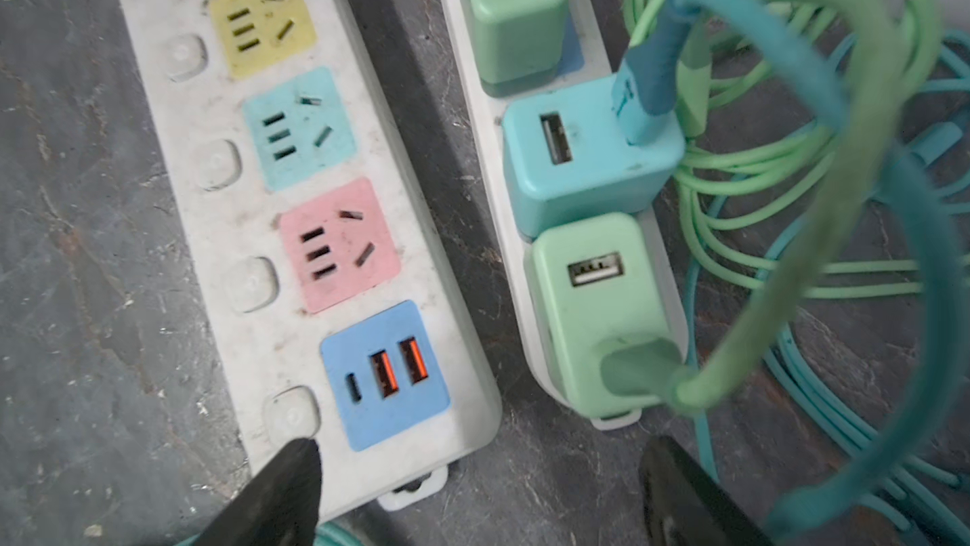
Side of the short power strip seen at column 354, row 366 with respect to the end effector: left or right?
left
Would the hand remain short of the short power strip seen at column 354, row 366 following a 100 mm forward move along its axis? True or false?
false
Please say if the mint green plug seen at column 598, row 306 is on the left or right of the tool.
right
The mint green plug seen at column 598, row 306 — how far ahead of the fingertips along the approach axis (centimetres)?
1.9
